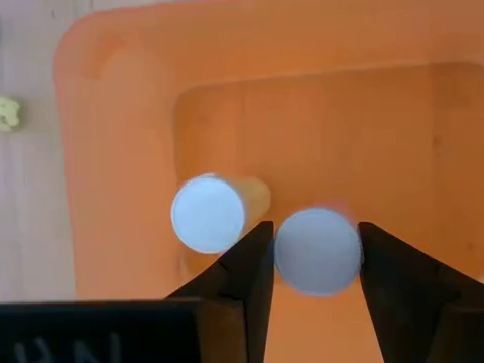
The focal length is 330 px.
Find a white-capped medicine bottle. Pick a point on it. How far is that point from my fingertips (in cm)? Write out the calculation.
Where the fingertips would meet: at (316, 242), depth ≈ 11.0 cm
White-capped medicine bottle: at (316, 250), depth ≈ 9.3 cm
Ahead = object depth - fingertip depth = 9.3 - 11.0 = -1.7 cm
Right of the fingertips ≈ -0.2 cm
Down from the fingertips ≈ 0.0 cm
Straight-line distance = √(ahead² + right² + down²) = √((-1.7)² + (-0.2)² + 0.0²) = 1.7 cm
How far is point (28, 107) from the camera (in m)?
0.189
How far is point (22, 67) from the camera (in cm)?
18.8
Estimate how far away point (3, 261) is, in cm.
19.4
